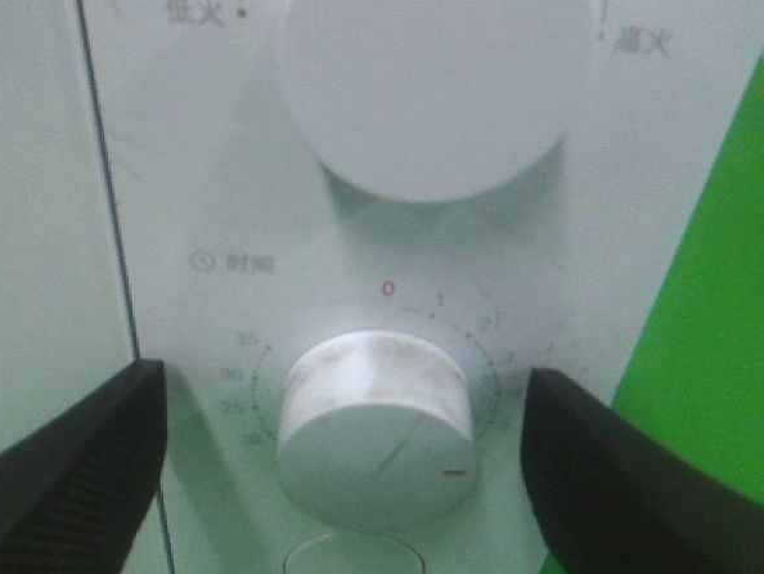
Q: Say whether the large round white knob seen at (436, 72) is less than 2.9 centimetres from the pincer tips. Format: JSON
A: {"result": false}
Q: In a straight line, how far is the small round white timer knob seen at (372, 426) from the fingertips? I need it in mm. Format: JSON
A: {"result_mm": 11}
